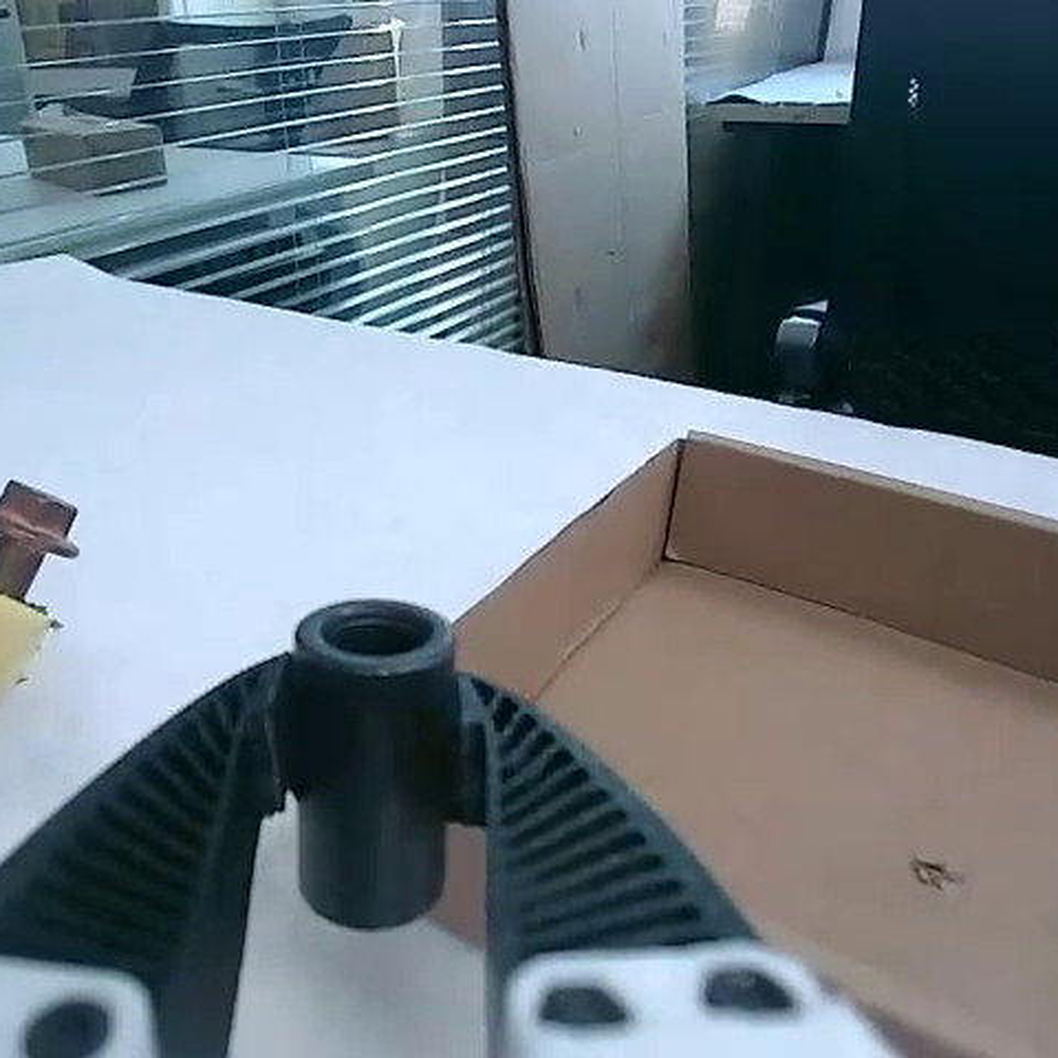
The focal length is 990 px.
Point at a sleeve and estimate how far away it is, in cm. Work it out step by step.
Location: (373, 761)
Opposite edges: (374, 600), (374, 929)
Apparent size = 929 - 600 = 329 px
Physical size ≈ 4.2 cm
Distance from the camera = focal length * physical size / apparent size = 990 * 4.2 / 329 = 12.6 cm
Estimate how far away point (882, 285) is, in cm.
66.4
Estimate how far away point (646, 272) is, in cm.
119.7
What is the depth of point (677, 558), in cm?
29.7
